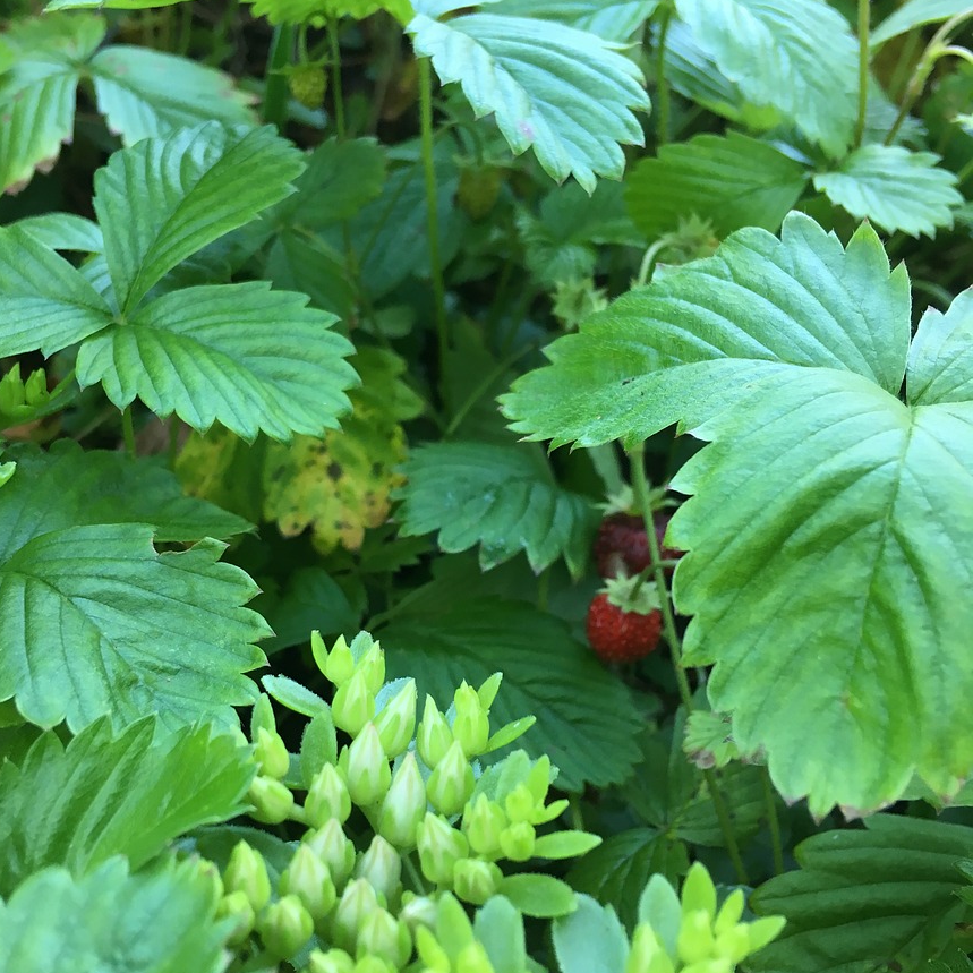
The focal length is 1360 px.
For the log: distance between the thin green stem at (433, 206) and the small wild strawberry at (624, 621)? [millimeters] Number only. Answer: 86
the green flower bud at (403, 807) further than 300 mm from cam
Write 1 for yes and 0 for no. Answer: 0
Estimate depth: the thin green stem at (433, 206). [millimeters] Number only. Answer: 247
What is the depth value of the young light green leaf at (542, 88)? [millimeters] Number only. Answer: 205
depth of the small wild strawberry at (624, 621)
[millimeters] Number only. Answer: 213
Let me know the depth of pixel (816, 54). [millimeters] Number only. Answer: 232
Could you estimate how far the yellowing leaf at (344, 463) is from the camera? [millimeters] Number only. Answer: 234
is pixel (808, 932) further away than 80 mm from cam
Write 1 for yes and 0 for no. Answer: 1
